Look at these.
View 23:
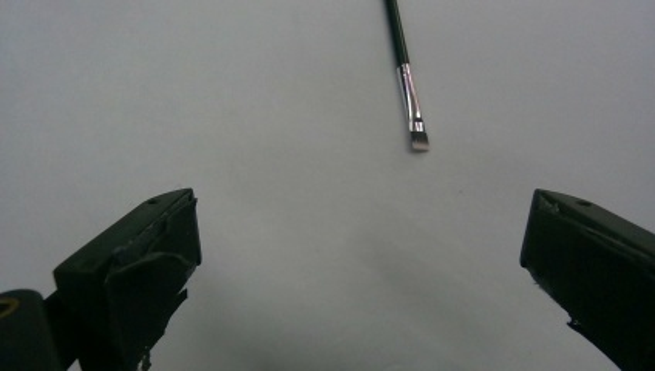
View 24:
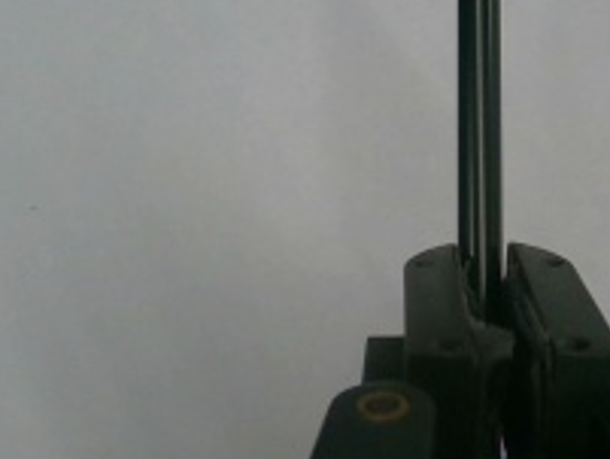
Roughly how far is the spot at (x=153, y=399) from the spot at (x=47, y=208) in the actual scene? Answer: ~0.072 meters
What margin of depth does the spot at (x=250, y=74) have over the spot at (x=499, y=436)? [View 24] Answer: ~0.134 meters
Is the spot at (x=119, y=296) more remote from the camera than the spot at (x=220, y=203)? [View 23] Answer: no
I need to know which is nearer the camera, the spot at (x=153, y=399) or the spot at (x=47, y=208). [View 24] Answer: the spot at (x=153, y=399)
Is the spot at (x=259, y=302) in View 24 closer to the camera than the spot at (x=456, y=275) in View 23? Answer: no
